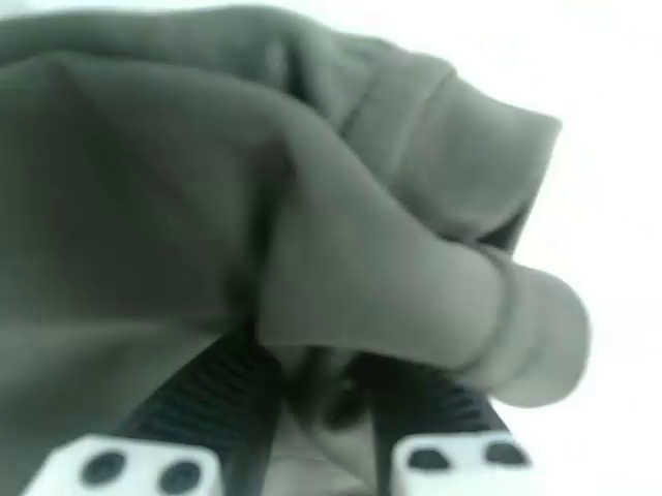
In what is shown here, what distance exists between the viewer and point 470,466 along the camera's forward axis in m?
0.07

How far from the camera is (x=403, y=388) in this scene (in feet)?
0.33

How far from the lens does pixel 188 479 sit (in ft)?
0.23

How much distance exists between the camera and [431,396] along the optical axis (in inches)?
3.78

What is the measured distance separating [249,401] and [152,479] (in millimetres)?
26

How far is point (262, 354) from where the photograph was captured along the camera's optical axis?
108 millimetres

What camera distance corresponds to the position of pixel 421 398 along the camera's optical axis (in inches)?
3.78

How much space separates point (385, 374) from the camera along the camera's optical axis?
105 millimetres

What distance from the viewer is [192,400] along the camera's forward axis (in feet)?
0.30

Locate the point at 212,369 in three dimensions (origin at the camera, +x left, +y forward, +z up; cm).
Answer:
(2.8, 10.1, -2.6)

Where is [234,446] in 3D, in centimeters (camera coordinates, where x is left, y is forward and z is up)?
(1.8, 8.1, -3.5)

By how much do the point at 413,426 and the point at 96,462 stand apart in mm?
54
